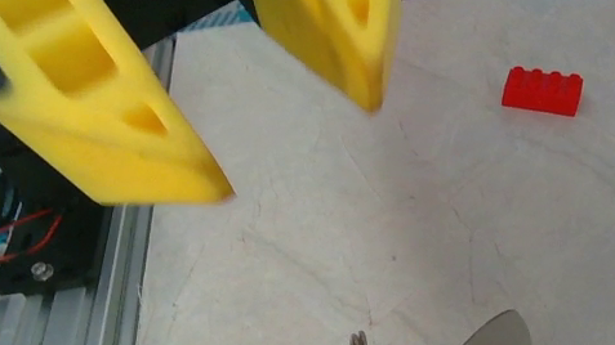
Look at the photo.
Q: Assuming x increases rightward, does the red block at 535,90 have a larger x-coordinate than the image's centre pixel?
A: Yes
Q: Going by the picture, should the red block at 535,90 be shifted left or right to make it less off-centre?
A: Left
